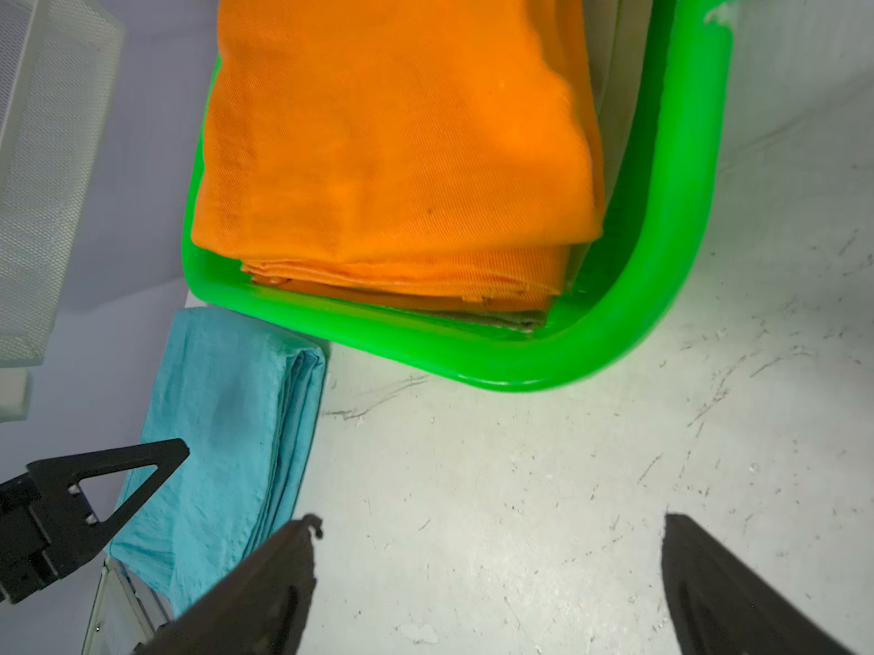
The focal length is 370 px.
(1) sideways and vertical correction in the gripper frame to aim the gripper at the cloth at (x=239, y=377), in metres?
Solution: Left by 0.244 metres; down by 0.116 metres
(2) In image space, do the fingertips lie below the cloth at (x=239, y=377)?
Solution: Yes
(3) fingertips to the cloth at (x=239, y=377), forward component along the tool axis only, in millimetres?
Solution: 246 millimetres
